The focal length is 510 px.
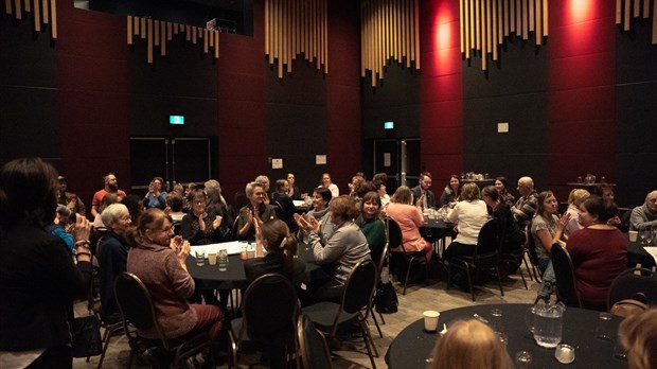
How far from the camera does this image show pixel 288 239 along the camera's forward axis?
11.7ft

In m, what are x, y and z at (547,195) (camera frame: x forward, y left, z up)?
(5.25, -2.26, -0.12)

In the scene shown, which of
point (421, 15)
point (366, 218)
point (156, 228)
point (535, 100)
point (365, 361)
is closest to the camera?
point (156, 228)

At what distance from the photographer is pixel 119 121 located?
9.46 m

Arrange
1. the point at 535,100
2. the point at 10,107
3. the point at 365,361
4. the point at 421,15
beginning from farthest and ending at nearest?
the point at 421,15
the point at 535,100
the point at 10,107
the point at 365,361

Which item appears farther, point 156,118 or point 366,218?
point 156,118

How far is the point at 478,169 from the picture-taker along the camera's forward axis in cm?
1063

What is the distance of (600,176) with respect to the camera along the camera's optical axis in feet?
29.1

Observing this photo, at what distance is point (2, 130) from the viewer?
8156 millimetres

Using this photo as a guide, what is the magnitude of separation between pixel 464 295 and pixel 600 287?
8.41 feet

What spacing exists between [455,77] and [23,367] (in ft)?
33.2

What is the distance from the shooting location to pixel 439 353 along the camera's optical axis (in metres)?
1.41

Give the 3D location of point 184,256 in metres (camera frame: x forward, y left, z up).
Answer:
(3.97, 1.12, -0.56)

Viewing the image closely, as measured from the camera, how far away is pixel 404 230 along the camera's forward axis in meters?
6.26

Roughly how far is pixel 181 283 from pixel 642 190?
7958 millimetres

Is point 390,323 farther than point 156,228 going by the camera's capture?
Yes

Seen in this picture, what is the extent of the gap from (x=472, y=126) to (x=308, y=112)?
3768 mm

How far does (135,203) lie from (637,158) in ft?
25.8

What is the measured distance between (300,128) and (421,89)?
2926mm

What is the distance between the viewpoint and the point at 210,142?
1090 cm

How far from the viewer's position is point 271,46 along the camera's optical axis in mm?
11320

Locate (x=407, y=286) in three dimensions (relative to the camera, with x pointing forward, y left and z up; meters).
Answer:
(6.61, -1.03, -1.33)

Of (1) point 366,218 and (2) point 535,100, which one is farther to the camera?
(2) point 535,100
